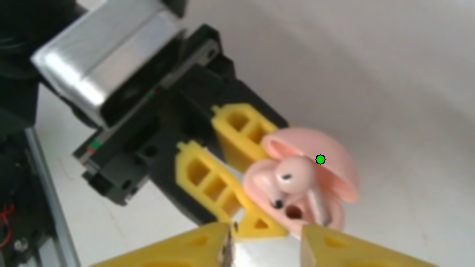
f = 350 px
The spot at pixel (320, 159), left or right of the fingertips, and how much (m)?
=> 0.022 m to the right
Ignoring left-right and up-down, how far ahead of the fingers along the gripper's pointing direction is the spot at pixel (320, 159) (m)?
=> 0.049 m
